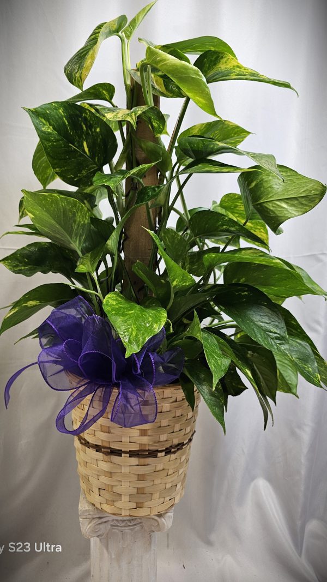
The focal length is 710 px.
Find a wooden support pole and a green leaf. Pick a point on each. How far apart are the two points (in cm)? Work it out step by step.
Wooden support pole: pixel (139, 217), depth ~ 116.4 cm
Green leaf: pixel (221, 148), depth ~ 104.1 cm
Gap across the image ~ 15.4 cm
Depth gap = 116.4 - 104.1 = 12.3 cm
Total distance = sqrt(gap across the image**2 + depth gap**2) = sqrt(15.4**2 + 12.3**2) = 19.7 cm
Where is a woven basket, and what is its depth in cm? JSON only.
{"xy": [137, 457], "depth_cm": 108.2}
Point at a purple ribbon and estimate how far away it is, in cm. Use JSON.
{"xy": [101, 367], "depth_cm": 103.9}
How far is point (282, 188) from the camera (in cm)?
109.9
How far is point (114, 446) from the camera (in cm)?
107.8
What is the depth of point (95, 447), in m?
1.10
